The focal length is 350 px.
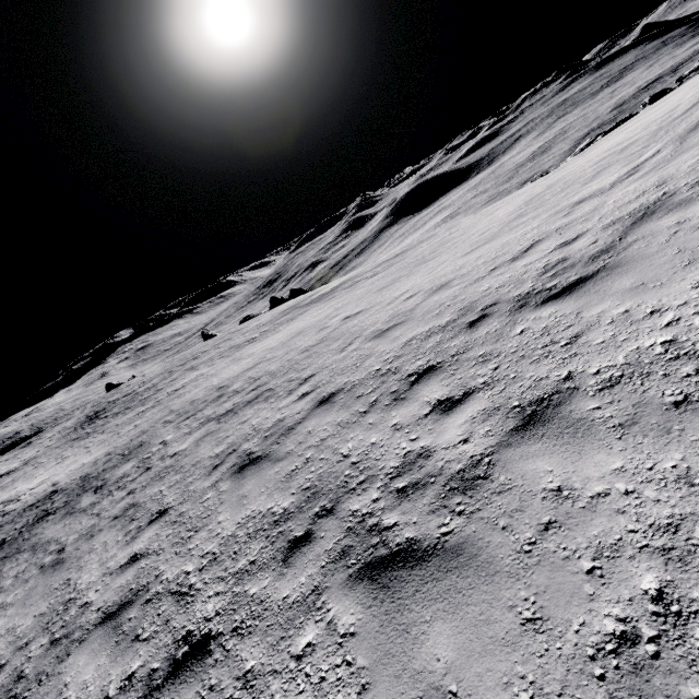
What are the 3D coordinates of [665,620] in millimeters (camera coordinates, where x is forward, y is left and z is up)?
(1648, -1491, -1280)

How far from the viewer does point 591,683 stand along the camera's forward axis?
1638 mm

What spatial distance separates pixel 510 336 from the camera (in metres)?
4.66

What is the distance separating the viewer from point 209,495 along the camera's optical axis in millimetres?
6270

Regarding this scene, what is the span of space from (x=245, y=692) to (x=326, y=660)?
0.78 metres

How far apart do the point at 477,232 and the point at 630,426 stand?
11.1m

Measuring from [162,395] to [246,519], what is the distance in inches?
832

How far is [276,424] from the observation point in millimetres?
7215

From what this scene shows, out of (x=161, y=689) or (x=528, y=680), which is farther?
(x=161, y=689)

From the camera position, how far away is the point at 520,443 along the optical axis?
303cm

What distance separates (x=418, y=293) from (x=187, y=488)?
7.17m

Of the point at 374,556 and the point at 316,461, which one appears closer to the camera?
the point at 374,556

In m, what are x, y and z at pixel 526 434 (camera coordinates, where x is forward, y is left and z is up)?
(3.08, -1.56, -0.75)

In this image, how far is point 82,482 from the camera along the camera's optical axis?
46.0 feet

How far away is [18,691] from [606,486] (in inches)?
289

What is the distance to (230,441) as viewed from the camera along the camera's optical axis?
8086 millimetres

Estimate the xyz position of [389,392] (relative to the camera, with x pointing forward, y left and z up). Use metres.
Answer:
(5.42, -0.62, -0.67)

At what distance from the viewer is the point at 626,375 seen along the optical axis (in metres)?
2.91

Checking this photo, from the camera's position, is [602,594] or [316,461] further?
[316,461]

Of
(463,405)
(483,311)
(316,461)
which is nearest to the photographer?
(463,405)

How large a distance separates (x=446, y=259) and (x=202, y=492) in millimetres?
9597

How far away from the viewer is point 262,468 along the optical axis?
5891 millimetres

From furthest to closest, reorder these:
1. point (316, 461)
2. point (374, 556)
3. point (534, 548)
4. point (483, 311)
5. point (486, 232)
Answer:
1. point (486, 232)
2. point (483, 311)
3. point (316, 461)
4. point (374, 556)
5. point (534, 548)
